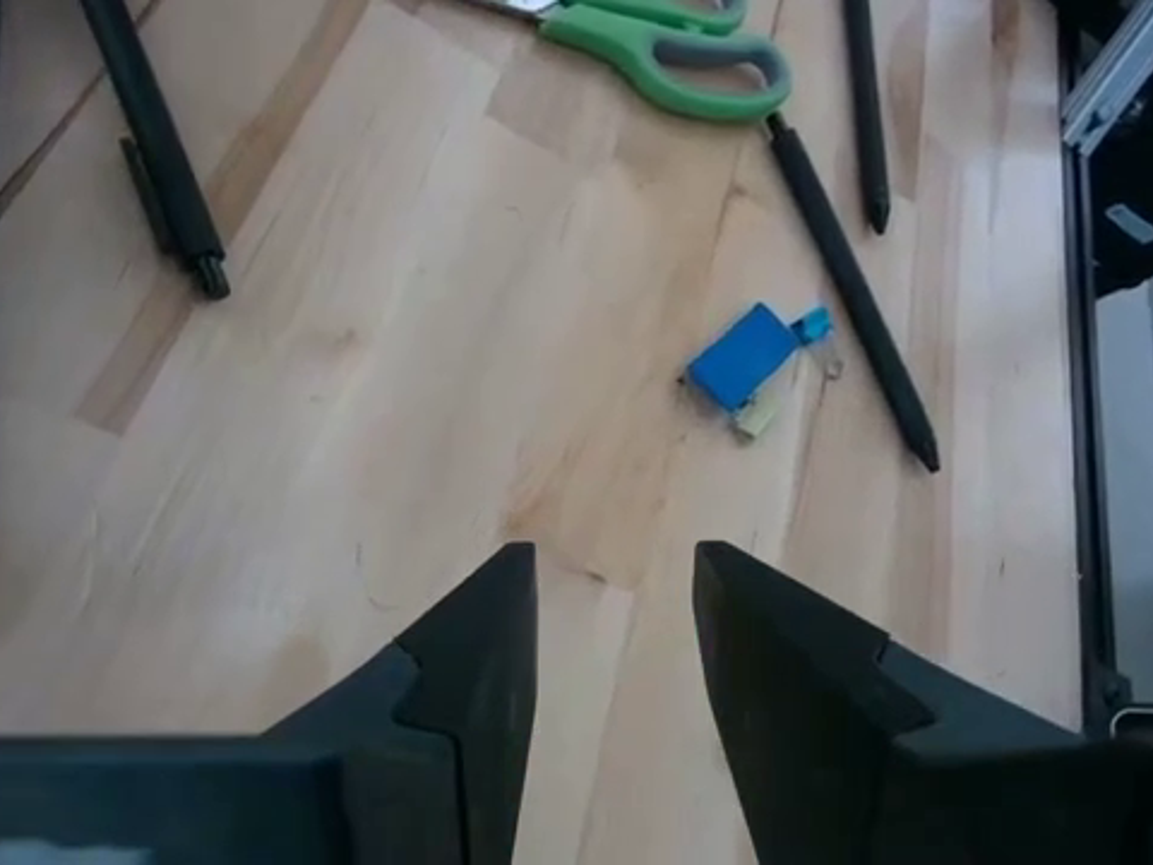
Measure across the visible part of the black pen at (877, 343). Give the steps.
Actual size ~ 14.5 cm
Endpoints: (773, 115), (935, 469)
Size in pixels = sqrt((935 - 773)**2 + (469 - 115)**2) = 389 px
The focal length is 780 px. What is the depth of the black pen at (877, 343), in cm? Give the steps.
Distance = focal length * actual size / size in pixels = 780 * 14.5 / 389 = 29.1 cm
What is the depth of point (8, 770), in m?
0.035
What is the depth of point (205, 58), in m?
0.203
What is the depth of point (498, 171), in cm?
23.5
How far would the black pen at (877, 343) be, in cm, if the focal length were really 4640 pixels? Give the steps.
Distance = focal length * actual size / size in pixels = 4640 * 14.5 / 389 = 173.0 cm
